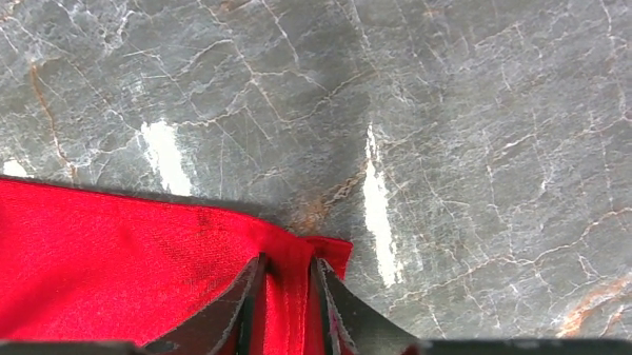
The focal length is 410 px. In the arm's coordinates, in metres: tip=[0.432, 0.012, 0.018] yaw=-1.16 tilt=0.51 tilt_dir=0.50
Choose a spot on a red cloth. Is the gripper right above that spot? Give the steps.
Red cloth: pixel (59, 263)
Going straight down, the gripper lands at: (288, 263)
Error right in the picture ≈ -0.089 m
Error up in the picture ≈ -0.002 m
Picture right, in the arm's axes = (cos(yaw), sin(yaw)) = (cos(-1.16), sin(-1.16)) = (0.399, -0.917)
Picture up, in the arm's axes = (-sin(yaw), cos(yaw)) = (0.917, 0.399)
Move = error right · picture right + error up · picture up = -0.089 · (0.399, -0.917) + (-0.002) · (0.917, 0.399) = (-0.037, 0.081) m
New position = tip + move = (0.432, 0.012) + (-0.037, 0.081) = (0.395, 0.093) m
Distance to move = √((-0.037)² + 0.081²) = 0.089 m
Lined up (within 0.02 m)? 0.089 ≥ 0.02, so no
